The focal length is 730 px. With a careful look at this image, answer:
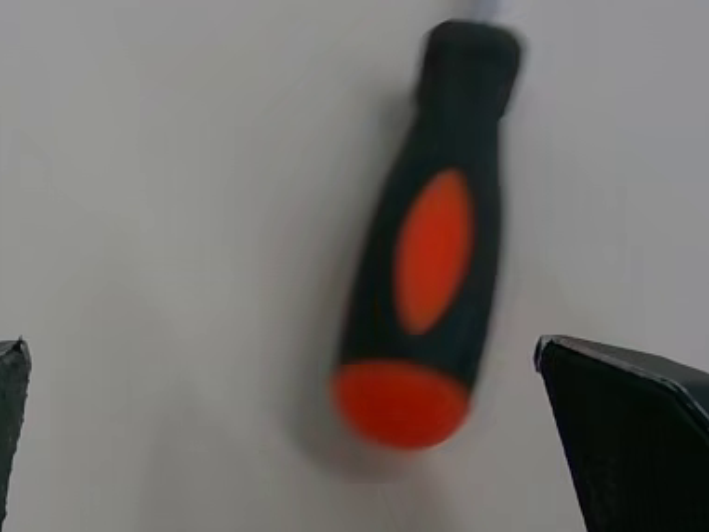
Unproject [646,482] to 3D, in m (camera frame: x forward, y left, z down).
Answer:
(0.078, -0.030, 0.022)

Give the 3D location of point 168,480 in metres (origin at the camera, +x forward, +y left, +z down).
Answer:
(0.127, 0.034, 0.039)

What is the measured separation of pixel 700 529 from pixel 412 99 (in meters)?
0.122

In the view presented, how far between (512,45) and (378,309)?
0.071 m

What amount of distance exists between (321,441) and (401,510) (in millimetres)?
19

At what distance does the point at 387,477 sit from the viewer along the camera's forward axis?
0.417ft

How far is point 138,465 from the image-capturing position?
0.128m

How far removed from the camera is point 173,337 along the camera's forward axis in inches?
5.63

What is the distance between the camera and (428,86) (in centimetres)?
16.1

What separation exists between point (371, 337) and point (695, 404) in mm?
61

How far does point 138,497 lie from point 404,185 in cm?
7.6

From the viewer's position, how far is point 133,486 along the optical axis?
126mm

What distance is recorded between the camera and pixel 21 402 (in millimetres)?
92

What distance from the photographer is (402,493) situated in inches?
4.94

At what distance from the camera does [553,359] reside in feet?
0.334

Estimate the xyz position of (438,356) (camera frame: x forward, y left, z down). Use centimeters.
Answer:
(12.3, -1.4, 1.5)

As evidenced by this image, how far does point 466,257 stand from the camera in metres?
0.132
